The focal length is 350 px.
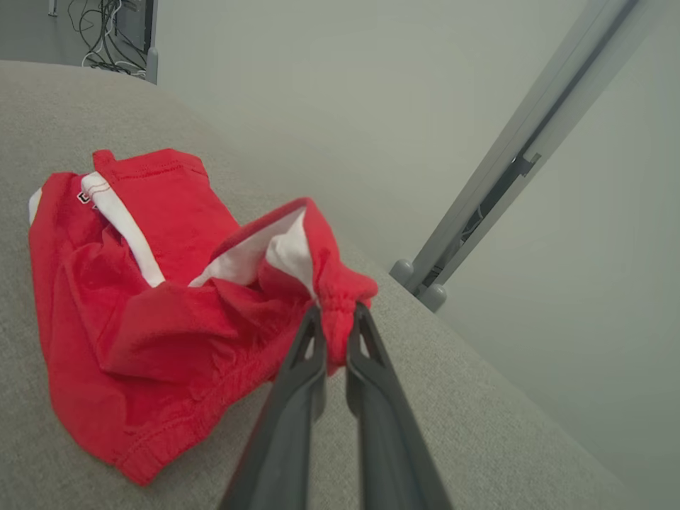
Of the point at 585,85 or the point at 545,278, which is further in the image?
the point at 545,278

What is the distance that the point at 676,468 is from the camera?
46.2 centimetres

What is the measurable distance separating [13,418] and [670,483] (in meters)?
0.75

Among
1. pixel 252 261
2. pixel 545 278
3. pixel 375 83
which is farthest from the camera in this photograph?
pixel 375 83

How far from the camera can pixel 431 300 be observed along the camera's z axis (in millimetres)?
657

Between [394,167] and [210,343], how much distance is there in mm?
547

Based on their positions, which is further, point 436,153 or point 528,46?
point 436,153

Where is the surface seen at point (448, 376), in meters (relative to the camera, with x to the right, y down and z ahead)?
(0.091, 0.103, 0.292)

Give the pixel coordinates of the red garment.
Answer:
(161,282)

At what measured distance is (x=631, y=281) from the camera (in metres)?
0.46

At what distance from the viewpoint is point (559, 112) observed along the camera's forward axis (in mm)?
476

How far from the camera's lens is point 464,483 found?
215 millimetres

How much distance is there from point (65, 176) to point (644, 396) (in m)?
0.70

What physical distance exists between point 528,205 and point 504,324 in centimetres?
19.8

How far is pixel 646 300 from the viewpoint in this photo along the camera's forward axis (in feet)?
1.49

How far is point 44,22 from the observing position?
4.781 feet

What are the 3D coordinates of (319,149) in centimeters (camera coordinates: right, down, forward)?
(-4.4, -21.4, 73.4)

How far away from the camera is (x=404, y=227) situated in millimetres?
653
